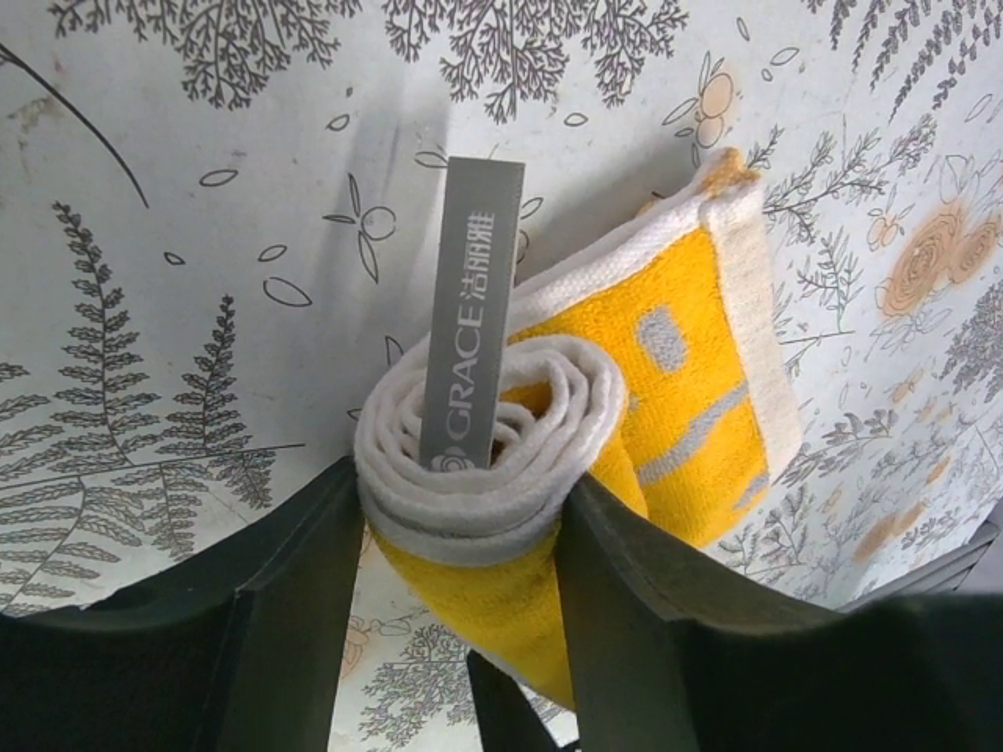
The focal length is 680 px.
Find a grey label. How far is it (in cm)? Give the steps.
Location: (485, 184)
Edge pixels: (455, 469), (486, 160)
Apparent span = √((486 - 455)² + (469 - 160)²) = 311 px
Real span ≈ 5.7 cm
Distance = focal length × real span / apparent span = 680 × 5.7 / 311 = 12.5 cm
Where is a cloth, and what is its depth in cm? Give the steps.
Location: (651, 403)
Edge pixels: (424, 600), (762, 226)
Apparent span = √((762 - 424)² + (600 - 226)²) = 504 px
Real span ≈ 11.5 cm
Distance = focal length × real span / apparent span = 680 × 11.5 / 504 = 15.5 cm
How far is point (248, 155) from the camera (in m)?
0.105
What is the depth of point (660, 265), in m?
0.146
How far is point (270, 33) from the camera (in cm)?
9.8
